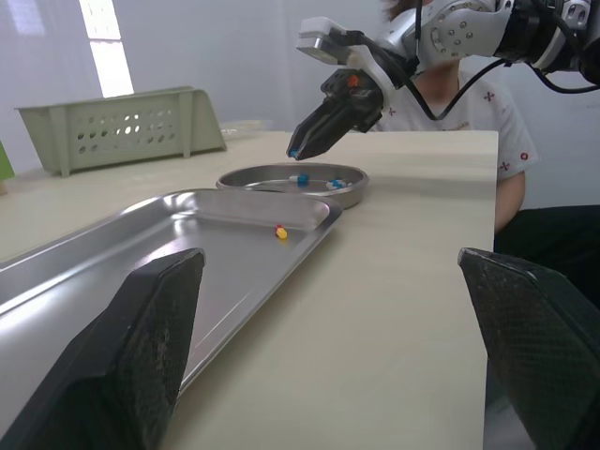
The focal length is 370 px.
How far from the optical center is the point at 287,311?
0.23 meters

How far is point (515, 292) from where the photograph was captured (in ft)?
0.25

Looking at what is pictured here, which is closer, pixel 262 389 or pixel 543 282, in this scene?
pixel 543 282

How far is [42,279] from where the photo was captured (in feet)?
0.92

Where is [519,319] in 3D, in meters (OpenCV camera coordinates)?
(0.045, 0.019, 0.076)

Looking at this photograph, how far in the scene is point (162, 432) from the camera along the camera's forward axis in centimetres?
7.0

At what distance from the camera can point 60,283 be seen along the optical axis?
28.4cm

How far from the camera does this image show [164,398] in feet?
0.23

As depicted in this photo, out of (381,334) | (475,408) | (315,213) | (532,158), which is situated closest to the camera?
(475,408)

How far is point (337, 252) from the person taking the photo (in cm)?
30.1

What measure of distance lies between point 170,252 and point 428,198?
0.870 ft

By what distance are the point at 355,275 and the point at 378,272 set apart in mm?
17

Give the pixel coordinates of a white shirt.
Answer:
(468, 103)

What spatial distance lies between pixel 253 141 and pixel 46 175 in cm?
39.3

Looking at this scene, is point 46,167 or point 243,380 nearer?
point 243,380

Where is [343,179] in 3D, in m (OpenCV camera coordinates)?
(0.044, -0.053, 0.423)

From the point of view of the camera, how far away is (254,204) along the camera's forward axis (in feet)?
1.18

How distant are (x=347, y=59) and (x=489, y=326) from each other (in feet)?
1.03
